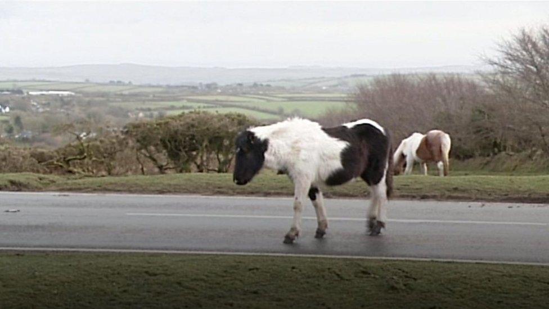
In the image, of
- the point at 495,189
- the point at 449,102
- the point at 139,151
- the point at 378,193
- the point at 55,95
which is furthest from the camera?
the point at 449,102

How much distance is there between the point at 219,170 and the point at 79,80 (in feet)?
56.6

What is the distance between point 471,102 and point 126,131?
19.4 m

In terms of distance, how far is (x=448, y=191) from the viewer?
14867 millimetres

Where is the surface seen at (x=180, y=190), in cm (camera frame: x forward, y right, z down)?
(1541, -166, 64)

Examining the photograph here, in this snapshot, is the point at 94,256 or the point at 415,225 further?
the point at 415,225

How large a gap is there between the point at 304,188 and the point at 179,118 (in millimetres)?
12076

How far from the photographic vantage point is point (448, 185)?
1530cm

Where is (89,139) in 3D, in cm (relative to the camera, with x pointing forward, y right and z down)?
(2109, -447, -37)

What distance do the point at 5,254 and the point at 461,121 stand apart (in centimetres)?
2909

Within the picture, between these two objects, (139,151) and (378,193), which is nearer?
(378,193)

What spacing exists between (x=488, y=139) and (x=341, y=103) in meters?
6.16

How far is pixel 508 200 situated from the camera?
14219 mm

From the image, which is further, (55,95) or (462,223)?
(55,95)

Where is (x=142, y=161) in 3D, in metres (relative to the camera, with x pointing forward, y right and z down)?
(21.30, -3.24, 0.18)

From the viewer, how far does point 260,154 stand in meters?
10.3

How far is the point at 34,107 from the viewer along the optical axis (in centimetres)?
2859

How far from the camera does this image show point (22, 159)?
67.5 feet

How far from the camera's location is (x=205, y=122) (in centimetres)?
2144

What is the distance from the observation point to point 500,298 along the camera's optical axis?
6867 millimetres

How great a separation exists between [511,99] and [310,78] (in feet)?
34.5

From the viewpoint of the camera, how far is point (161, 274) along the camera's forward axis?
24.6 feet

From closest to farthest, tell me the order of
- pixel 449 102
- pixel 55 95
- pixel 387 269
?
pixel 387 269 < pixel 55 95 < pixel 449 102
